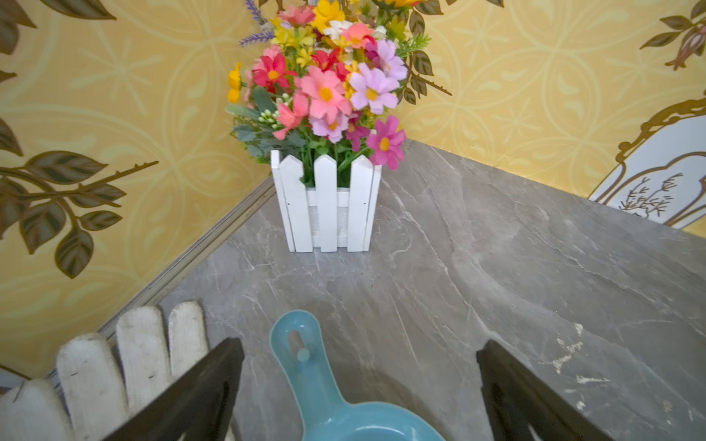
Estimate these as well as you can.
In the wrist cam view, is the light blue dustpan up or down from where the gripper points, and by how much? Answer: down by 4.3 inches
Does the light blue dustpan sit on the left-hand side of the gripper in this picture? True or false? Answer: true
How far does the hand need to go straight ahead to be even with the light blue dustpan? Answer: approximately 1.1 inches
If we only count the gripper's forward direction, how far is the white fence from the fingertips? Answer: approximately 5.8 inches
